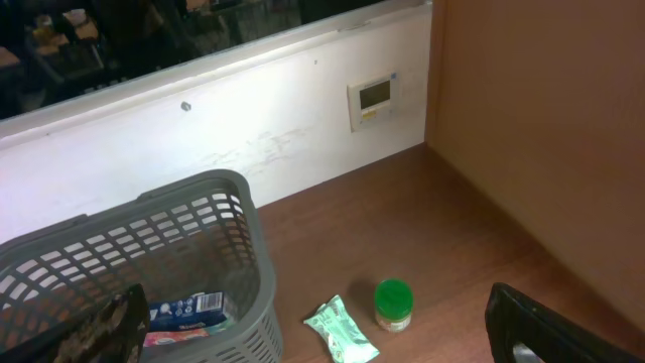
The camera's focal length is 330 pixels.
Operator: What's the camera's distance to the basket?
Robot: 618mm
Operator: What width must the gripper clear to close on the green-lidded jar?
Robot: 61mm
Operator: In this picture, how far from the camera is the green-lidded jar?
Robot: 558mm
